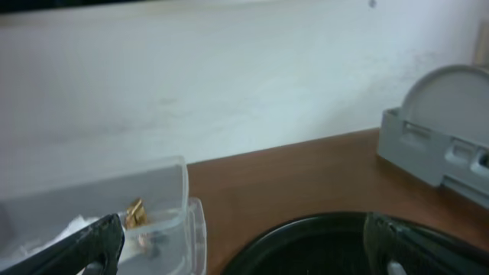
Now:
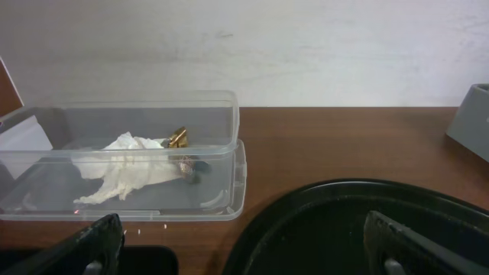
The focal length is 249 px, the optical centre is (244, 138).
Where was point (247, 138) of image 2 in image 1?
[203, 194]
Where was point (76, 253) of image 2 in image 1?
on the gripper
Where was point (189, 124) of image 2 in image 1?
[144, 193]
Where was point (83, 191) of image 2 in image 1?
out of view
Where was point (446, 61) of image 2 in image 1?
[363, 93]
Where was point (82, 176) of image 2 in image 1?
out of view
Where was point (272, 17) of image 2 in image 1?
[209, 80]
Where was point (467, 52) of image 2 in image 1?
[376, 84]
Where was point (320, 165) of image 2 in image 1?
[275, 208]
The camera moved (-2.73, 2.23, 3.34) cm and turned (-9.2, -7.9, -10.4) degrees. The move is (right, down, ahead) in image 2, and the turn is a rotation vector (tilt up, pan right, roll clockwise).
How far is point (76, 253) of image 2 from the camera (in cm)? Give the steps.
In image 1: it moves with the camera, so can't triangulate
Estimated depth ≈ 6.9 cm
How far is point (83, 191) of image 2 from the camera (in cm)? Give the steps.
In image 1: out of view, so can't triangulate
Estimated depth ≈ 32.0 cm
